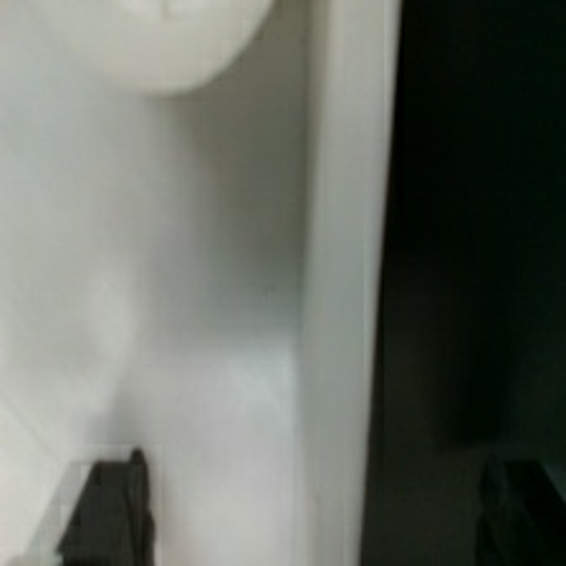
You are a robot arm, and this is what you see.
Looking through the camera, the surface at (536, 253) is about 9 cm away.
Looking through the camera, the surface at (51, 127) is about 7 cm away.
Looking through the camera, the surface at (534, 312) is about 9 cm away.
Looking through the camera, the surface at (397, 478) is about 10 cm away.
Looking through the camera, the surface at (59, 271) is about 8 cm away.
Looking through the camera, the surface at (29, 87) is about 7 cm away.
